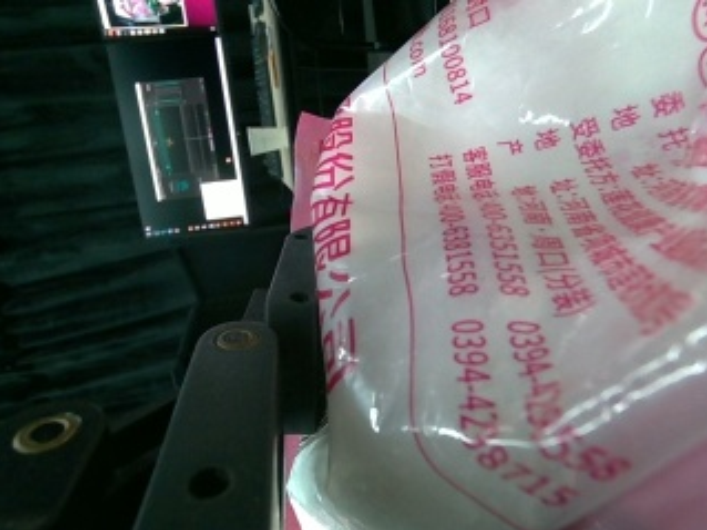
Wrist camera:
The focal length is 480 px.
Query: Please determine how far apart the point at (173, 253) and the point at (138, 284) are. (Unit: metres) Roughly is fine. Number only.
Result: 0.3
Query: Tell me the distance between the camera and the point at (129, 74). (Unit: metres) Roughly is fine. Number only.
Result: 2.1
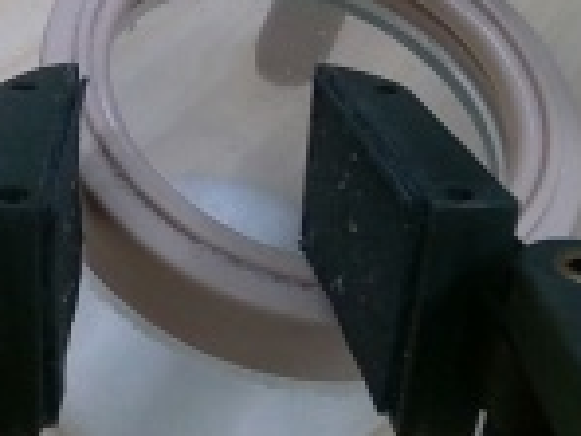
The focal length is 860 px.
Query: Tell me the distance between the camera and the point at (272, 292). (Unit: metres) Roughly is fine. Number only.
Result: 0.1
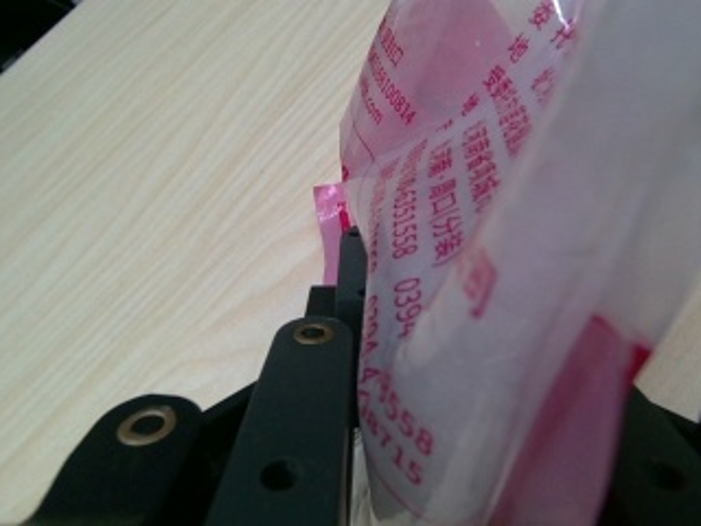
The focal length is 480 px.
Query: Tell me the distance between the camera and the point at (42, 187). (Unit: metres) Roughly is fine. Number only.
Result: 0.3
